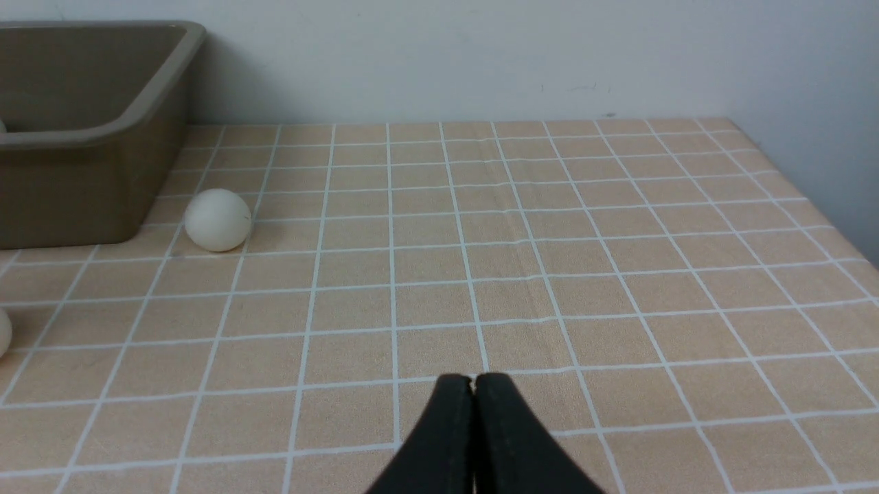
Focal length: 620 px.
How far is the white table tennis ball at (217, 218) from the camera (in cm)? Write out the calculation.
Physical size ~ 3.9 cm
Opposite edges: (203, 247), (231, 192)
Size in pixels = sqrt((231 - 203)**2 + (247 - 192)**2) = 62 px
Distance from the camera = focal length * physical size / size in pixels = 620 * 3.9 / 62 = 39.0 cm
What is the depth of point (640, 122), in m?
0.565
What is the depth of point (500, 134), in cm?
55.1
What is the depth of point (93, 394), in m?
0.317
